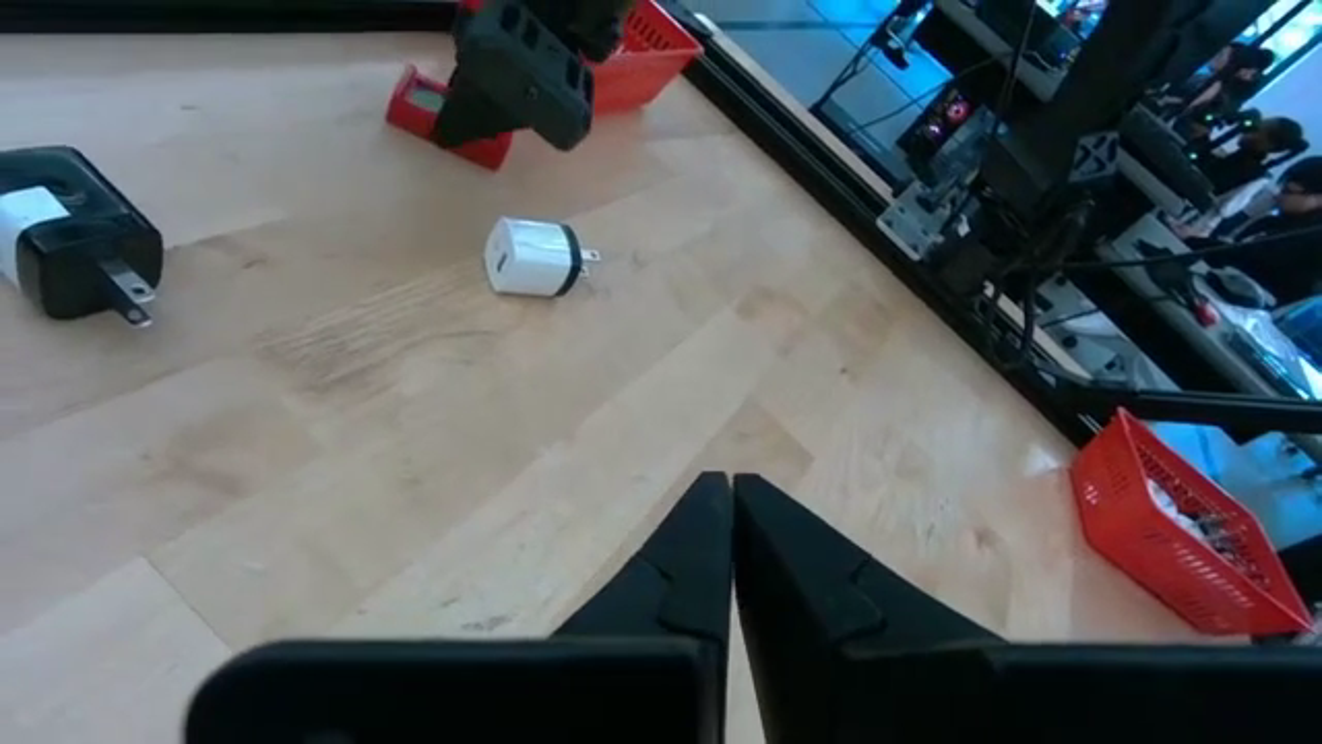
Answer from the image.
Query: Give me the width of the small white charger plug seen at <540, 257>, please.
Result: 4.7 cm
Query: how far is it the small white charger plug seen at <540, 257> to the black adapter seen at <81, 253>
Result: 15.6 cm
